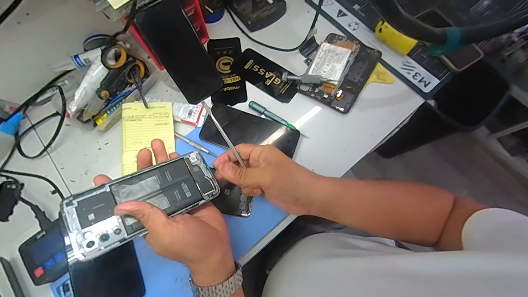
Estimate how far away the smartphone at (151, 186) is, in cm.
26.8
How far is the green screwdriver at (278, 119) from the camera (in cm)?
41.5
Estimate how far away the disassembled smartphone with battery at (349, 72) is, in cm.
44.4
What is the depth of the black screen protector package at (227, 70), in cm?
45.3
